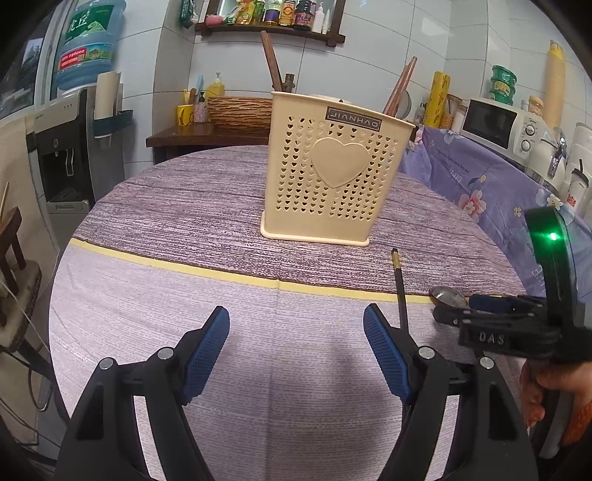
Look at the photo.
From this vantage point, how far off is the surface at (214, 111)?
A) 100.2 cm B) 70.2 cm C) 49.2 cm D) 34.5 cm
B)
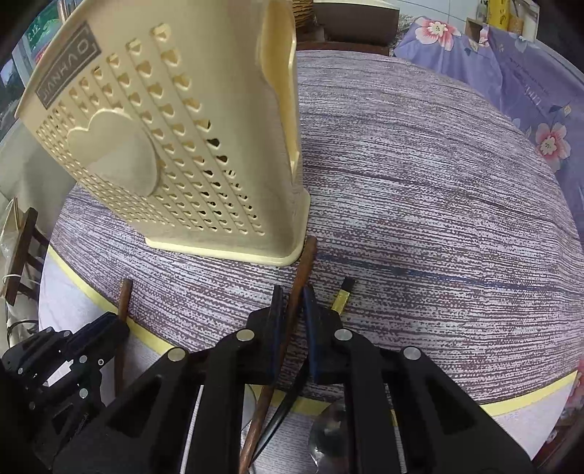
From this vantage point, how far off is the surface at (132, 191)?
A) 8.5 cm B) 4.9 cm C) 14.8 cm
A)
